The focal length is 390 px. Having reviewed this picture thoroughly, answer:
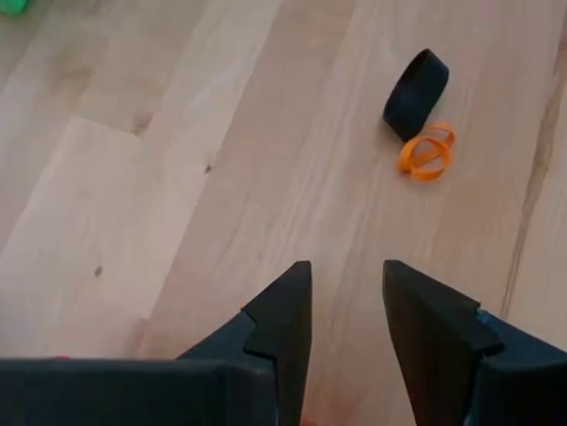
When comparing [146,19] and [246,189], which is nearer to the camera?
[246,189]

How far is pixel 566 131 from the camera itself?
0.766 feet

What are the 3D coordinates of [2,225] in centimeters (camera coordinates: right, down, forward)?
(-16.0, 0.7, 23.0)

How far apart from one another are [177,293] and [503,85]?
0.791 feet

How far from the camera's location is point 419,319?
0.260ft

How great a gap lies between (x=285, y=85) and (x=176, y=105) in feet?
0.226

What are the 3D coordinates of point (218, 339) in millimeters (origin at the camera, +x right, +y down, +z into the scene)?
(-11, 21, 65)

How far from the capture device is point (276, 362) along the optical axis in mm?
59

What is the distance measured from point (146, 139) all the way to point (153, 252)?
69 mm

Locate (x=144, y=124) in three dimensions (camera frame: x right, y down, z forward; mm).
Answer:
(-84, -54, 241)

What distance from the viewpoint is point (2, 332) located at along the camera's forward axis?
8.58 inches

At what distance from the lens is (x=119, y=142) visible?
0.239m

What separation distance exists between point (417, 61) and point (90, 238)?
221 mm

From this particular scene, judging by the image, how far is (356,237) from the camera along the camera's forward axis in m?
0.223

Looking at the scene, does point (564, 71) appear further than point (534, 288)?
Yes

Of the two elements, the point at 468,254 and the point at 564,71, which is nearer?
the point at 468,254

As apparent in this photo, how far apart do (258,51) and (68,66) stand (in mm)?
119

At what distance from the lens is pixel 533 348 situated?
0.057 meters

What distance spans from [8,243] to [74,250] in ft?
0.122

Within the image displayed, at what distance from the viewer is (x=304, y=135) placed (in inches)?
9.34

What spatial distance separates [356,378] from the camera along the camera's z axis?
8.15 inches
